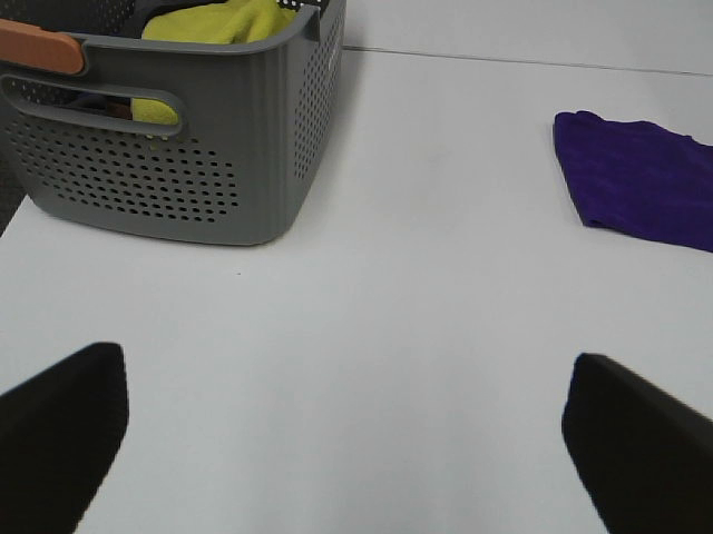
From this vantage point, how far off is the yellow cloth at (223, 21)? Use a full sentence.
The camera is separated from the yellow cloth at (223, 21) by 48.4 centimetres.

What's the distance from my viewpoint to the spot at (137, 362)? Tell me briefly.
The camera depth at the spot at (137, 362) is 38.3 centimetres.

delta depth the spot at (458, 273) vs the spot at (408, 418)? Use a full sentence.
The additional distance from the camera to the spot at (458, 273), beyond the spot at (408, 418), is 7.8 centimetres.

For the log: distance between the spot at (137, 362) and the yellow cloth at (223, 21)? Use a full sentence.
The estimated distance from the yellow cloth at (223, 21) to the spot at (137, 362) is 29.6 centimetres.

